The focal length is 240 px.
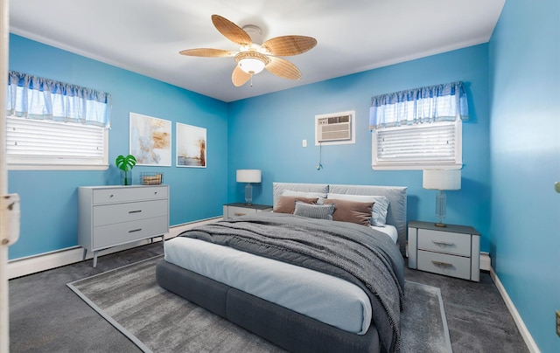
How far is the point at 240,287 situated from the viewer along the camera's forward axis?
1.79 m

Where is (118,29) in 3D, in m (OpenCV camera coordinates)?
(-1.70, -1.55, 2.56)

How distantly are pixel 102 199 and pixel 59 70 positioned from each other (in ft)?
5.31

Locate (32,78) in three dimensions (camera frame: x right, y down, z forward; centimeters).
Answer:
(-273, -109, 268)

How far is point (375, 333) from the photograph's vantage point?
137 centimetres

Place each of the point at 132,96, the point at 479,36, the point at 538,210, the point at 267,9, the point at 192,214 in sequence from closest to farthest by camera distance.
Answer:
the point at 538,210, the point at 267,9, the point at 479,36, the point at 132,96, the point at 192,214

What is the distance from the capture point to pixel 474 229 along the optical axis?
2.73 metres

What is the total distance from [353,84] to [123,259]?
158 inches

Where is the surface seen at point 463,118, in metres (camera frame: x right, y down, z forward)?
(2.16, -0.68, 2.85)

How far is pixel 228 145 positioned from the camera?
5.09 meters

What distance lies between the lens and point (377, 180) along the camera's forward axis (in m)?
3.46

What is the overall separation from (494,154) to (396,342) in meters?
2.26

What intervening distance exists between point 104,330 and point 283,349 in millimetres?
1297

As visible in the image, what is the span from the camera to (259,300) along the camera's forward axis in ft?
5.47

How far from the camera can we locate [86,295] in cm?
221

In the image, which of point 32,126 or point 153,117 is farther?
point 153,117

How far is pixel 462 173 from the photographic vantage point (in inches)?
115

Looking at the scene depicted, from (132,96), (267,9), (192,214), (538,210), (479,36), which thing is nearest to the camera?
(538,210)

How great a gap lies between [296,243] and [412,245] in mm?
1694

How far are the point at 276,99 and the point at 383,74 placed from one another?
182 centimetres

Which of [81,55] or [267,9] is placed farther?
[81,55]

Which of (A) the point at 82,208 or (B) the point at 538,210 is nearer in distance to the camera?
(B) the point at 538,210

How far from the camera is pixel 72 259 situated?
2980 mm
